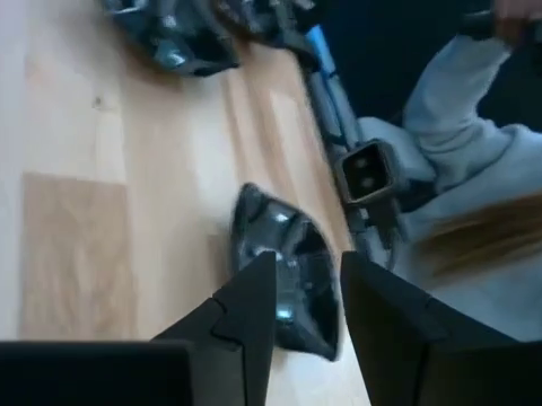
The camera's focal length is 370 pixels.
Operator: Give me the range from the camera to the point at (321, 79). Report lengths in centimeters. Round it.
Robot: About 39 cm
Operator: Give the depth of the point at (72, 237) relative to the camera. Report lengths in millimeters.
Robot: About 160 mm
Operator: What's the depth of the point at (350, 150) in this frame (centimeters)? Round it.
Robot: About 31 cm
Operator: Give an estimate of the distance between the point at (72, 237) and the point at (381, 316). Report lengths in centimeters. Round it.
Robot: About 14 cm
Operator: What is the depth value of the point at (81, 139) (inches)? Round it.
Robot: About 7 in
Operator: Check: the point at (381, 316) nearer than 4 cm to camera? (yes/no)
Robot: No
